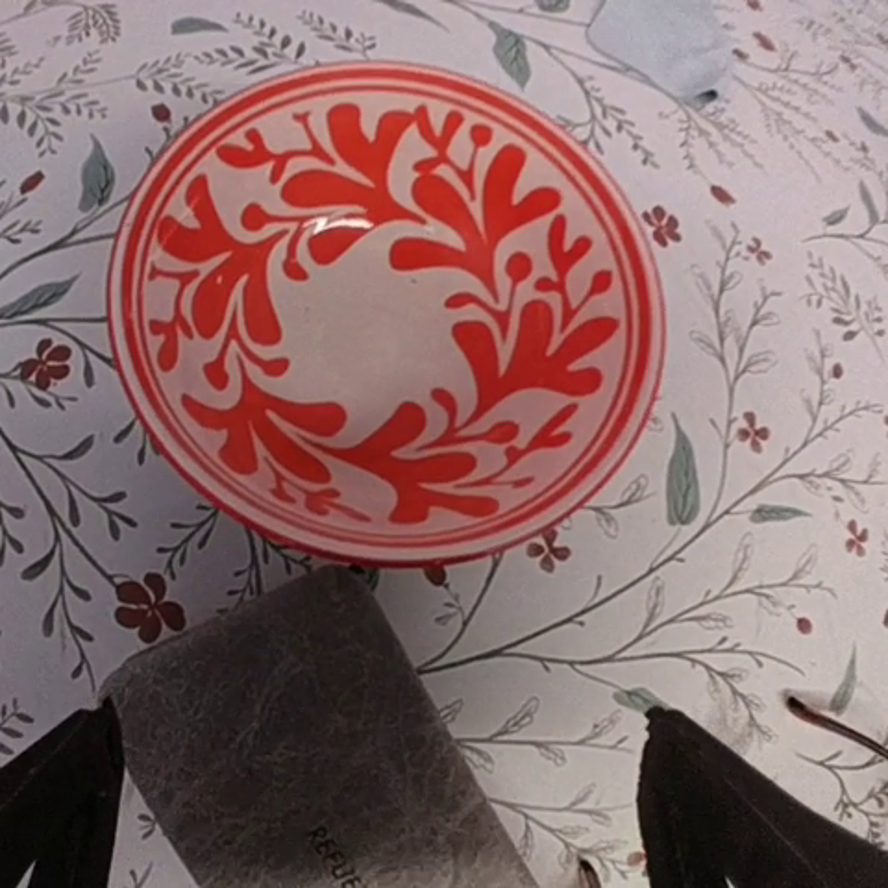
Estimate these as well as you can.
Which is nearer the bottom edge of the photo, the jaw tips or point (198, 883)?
point (198, 883)
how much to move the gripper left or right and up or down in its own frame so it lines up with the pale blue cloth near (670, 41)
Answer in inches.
5.2 right / 5.9 up
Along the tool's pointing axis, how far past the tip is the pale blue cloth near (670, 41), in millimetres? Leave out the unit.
218
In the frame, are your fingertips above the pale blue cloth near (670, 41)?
no
